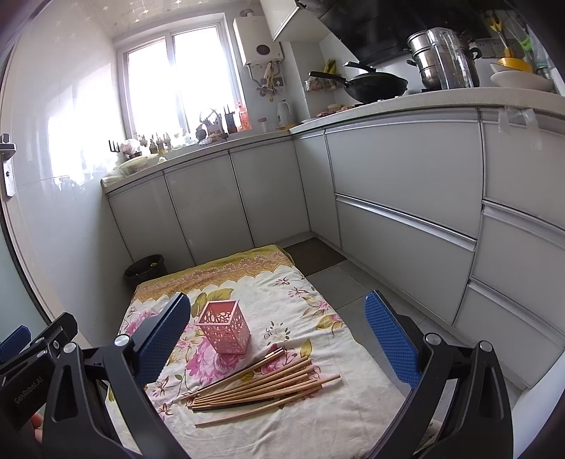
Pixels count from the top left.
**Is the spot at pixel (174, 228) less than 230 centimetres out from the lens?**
Yes

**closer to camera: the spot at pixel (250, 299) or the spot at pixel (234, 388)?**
The spot at pixel (234, 388)

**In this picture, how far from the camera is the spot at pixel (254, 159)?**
124 centimetres

